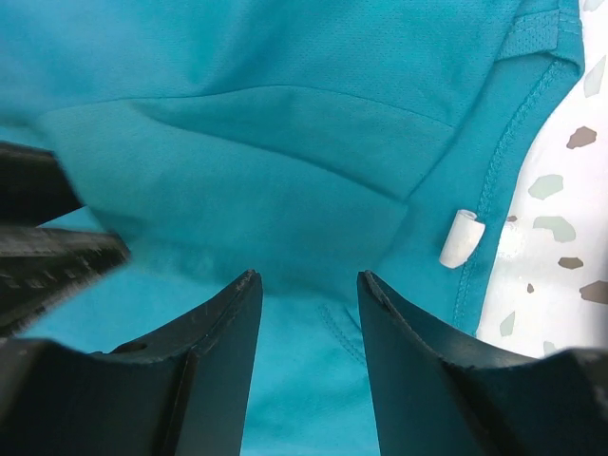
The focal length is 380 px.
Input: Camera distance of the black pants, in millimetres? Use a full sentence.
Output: I can't spot any black pants.
Input: Give a pixel on a small white tag, and its distance along the optical axis in millimetres.
Output: column 462, row 237, 170 millimetres
Input: Taking 440 millimetres as the threshold, is point column 178, row 130 beyond it from the camera?
Output: no
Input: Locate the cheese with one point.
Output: I don't see any cheese in this image.
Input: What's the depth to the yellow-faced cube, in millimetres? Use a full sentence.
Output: I can't find the yellow-faced cube in this picture.
